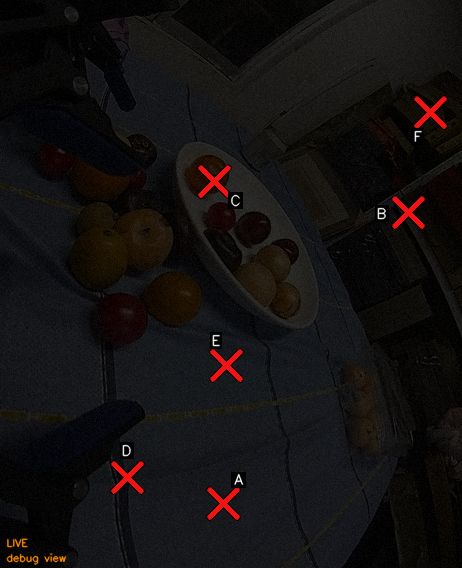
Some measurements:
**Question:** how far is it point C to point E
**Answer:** ~193 mm.

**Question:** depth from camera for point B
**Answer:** ~1209 mm.

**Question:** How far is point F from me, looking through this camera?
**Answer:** ~1172 mm.

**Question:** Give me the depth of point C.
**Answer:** ~302 mm.

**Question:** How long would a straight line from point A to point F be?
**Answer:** ~1951 mm.

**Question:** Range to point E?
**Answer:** ~234 mm.

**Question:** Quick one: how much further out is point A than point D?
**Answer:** ~32 mm.

